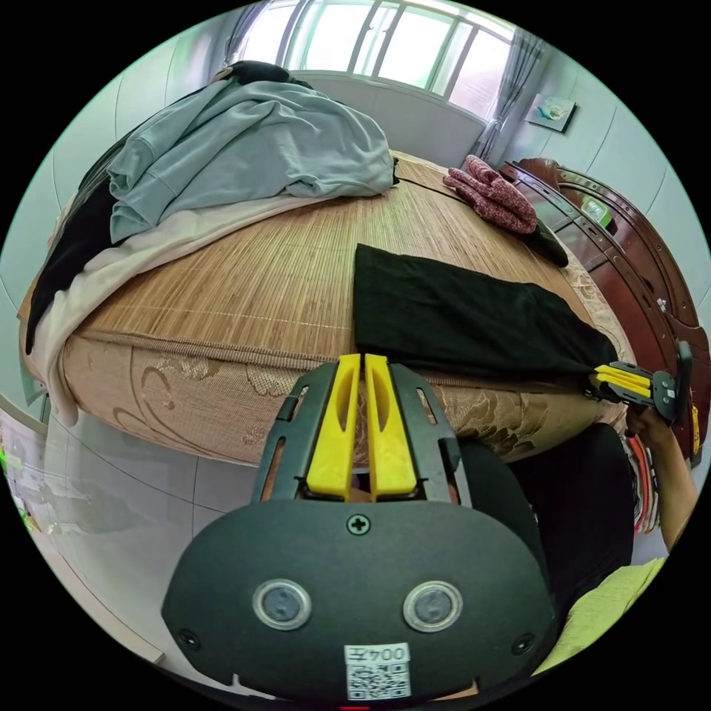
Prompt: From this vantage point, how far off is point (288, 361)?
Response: 7.8 inches

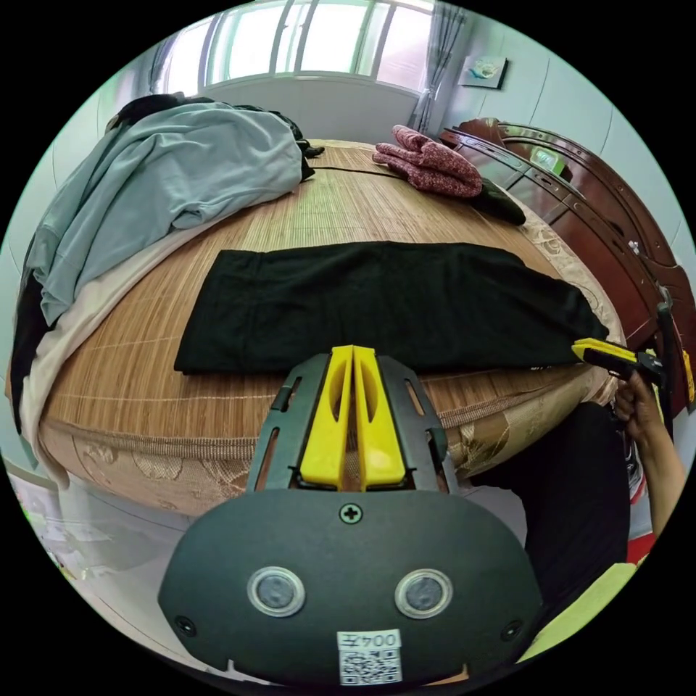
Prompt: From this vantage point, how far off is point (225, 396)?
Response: 6.7 inches

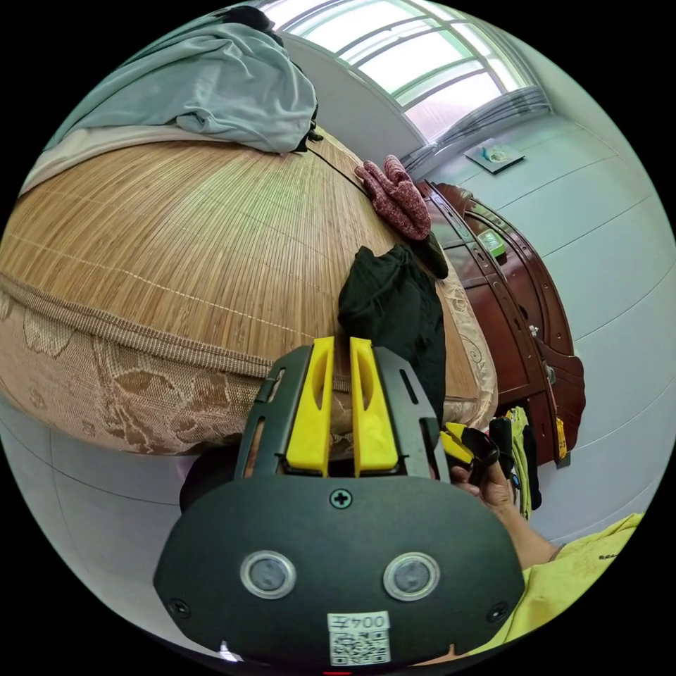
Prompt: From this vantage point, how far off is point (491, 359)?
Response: 33.4 inches

